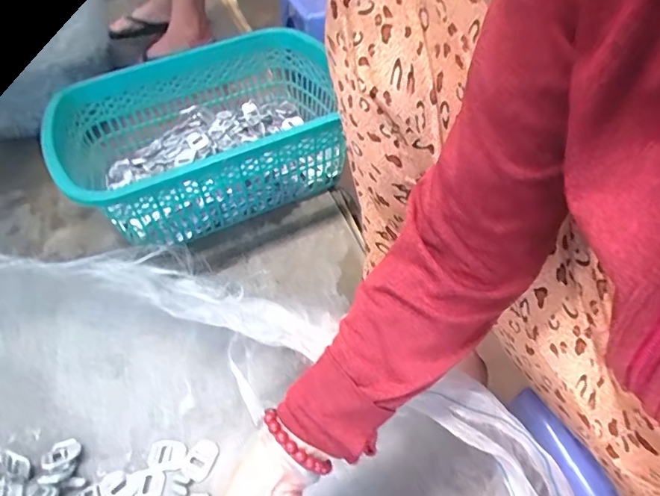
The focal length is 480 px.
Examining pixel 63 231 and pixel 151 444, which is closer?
pixel 151 444

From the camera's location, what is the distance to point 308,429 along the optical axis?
1.168 ft

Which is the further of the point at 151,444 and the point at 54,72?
the point at 54,72

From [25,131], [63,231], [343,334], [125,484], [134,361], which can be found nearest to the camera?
[343,334]

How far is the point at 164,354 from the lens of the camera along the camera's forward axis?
24.26 inches

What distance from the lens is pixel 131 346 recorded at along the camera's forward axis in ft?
2.04

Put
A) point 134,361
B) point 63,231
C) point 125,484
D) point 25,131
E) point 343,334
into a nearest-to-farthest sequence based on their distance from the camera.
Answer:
point 343,334, point 125,484, point 134,361, point 63,231, point 25,131

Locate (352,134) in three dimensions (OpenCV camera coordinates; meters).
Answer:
(0.020, -0.098, 0.413)

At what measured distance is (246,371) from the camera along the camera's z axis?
51.3 cm

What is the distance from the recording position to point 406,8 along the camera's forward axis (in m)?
0.36

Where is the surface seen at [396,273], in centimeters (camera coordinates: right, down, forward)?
(4.7, 1.8, 34.2)

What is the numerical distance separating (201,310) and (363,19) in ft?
1.17

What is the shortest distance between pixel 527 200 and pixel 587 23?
0.335 feet

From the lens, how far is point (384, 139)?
1.301 ft

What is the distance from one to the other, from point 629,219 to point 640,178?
0.71 inches

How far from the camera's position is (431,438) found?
0.48 m

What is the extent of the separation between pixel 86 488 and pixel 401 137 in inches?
19.27

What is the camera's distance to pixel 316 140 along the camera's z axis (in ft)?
2.30

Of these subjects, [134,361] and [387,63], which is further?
[134,361]

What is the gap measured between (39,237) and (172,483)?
473 millimetres

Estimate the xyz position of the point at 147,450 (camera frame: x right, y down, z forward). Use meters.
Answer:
(-0.203, 0.226, 0.537)

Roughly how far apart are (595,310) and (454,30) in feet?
0.75

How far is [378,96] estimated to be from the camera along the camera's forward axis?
1.237ft
